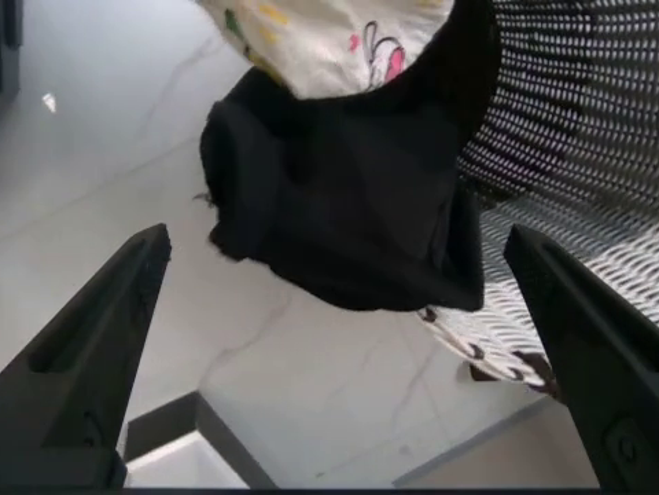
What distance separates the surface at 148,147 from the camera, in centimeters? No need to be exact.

Close to 60 cm.

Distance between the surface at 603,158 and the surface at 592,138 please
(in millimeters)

roughly 30 mm

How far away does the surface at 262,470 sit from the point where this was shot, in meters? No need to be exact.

Roughly 0.98 m.

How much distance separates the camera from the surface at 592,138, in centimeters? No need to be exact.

Maybe 56 cm.

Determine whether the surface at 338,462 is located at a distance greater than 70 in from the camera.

No

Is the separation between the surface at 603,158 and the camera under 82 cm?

Yes

